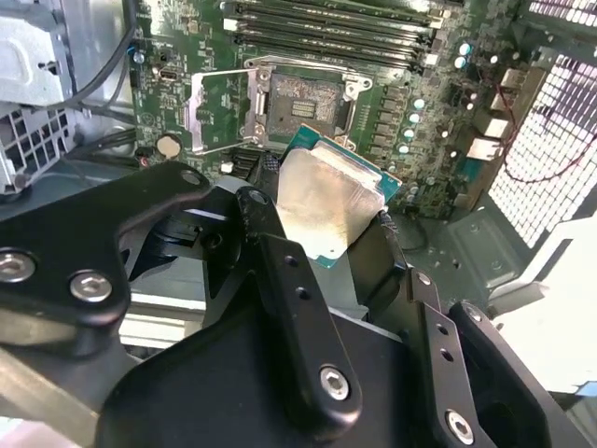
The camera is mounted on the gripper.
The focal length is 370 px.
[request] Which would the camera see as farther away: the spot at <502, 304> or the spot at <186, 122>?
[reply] the spot at <186, 122>
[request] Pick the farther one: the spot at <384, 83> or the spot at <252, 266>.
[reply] the spot at <384, 83>
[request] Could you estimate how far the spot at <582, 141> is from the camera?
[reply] about 21.7 centimeters
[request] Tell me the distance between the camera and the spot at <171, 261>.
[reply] about 9.9 centimeters
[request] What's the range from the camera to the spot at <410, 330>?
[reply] about 9.4 centimeters
